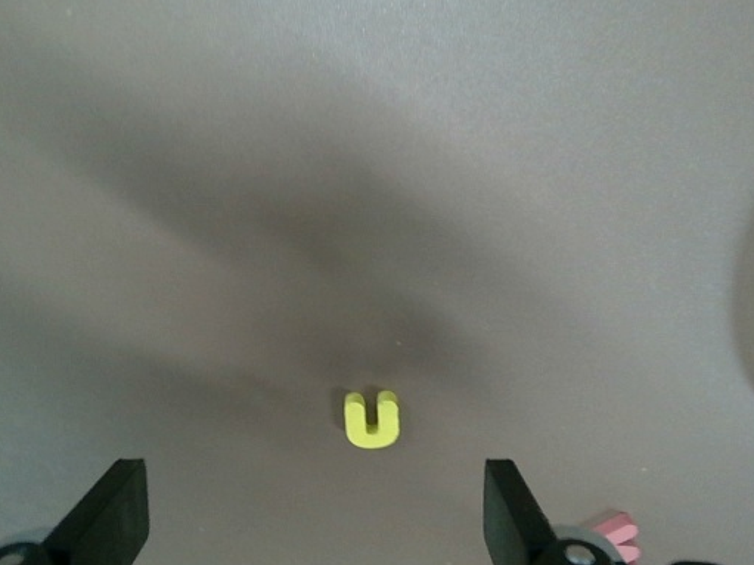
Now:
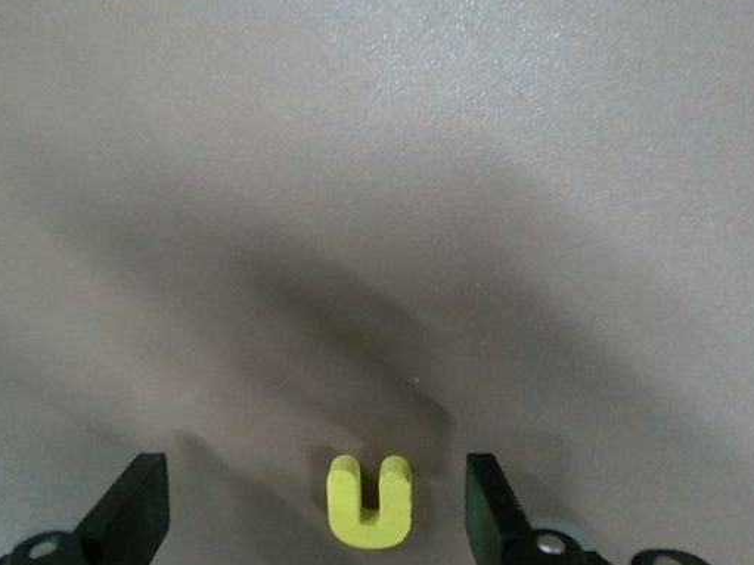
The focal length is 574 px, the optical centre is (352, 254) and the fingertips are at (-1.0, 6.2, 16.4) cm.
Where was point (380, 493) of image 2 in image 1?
[378, 413]
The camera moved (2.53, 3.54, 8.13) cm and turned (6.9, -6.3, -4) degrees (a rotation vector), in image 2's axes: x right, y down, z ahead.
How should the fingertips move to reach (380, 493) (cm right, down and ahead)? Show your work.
Same point in image 1: (378, 413)
Lens distortion: small
Without the rotation = (378, 413) rotated by (-6.9, 6.3, 4) degrees = (430, 496)
Shift in x = 430 - 380 = 50 px
Pixels from centre = 430 - 352 = 78 px
Depth = (focal length * move right - pixels from centre * move ahead) / shift = (574 * 2.53 - 78 * 8.13) / 50 = (1452.22 - 634.14) / 50 = 818.08 / 50 = 16.4 cm
Right of the camera = (x - centre x) * depth / focal length = (380 - 352) * 16.4 / 574 = 0.8 cm
Down from the camera = (y - centre y) * depth / focal length = (493 - 254) * 16.4 / 574 = 6.8 cm
From the fingertips = (right, down, depth) - fingertips = (0.8, 6.8, 16.4) - (-1.0, 6.2, 16.4) = (1.8, 0.6, 0.0) cm
If I closed now, would that point be between the fingertips? yes
